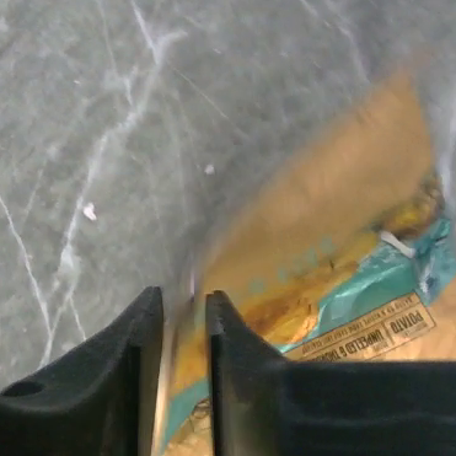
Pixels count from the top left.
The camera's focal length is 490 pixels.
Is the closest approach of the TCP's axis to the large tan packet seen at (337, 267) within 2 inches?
no
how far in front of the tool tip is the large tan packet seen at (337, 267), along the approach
The large tan packet seen at (337, 267): 7.1 centimeters.
